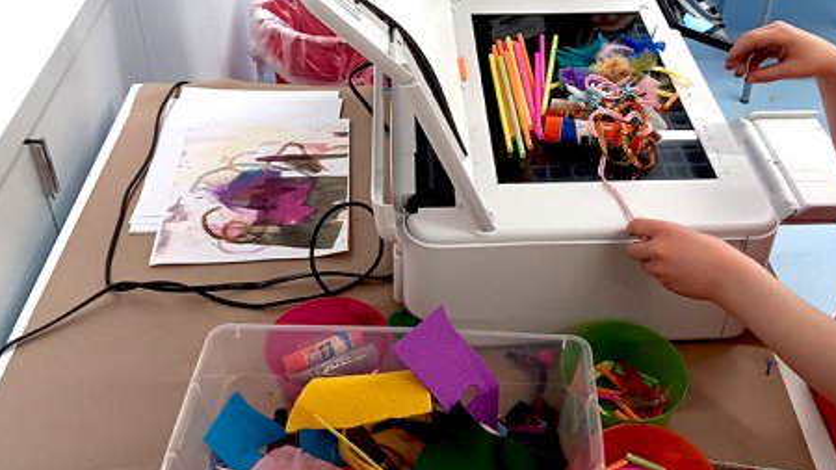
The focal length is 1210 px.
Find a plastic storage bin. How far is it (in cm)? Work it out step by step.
Pixel: (268, 394)
Edges: (179, 413), (599, 420)
Apparent size = sqrt((599 - 179)^2 + (420 - 413)^2) = 420 px
True size: about 34.5 cm
Depth = focal length * true size / apparent size = 1210 * 34.5 / 420 = 99.4 cm
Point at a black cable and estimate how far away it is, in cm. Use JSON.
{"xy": [212, 287], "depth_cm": 114.6}
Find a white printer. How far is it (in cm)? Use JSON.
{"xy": [548, 192], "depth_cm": 104.9}
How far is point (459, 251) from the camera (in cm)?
101.0
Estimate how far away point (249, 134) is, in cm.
134.4
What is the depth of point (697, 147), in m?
1.121
